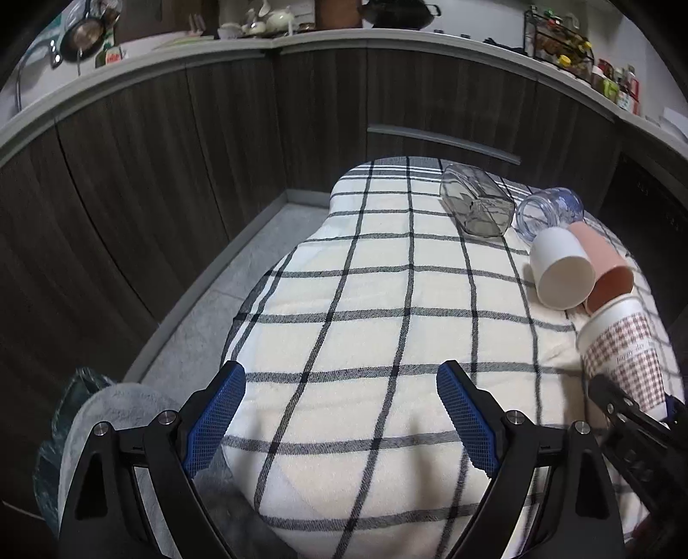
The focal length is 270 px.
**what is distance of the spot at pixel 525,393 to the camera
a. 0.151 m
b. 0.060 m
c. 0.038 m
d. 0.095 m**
a.

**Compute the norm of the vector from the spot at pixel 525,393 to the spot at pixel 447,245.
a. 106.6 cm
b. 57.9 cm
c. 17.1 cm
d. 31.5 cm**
c.

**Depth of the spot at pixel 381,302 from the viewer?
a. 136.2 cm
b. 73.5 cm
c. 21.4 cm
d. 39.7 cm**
c.

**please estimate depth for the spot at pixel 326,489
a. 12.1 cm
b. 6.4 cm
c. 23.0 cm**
a.

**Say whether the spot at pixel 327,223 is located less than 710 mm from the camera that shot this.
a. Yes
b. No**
a.

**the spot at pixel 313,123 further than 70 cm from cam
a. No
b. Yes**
b.

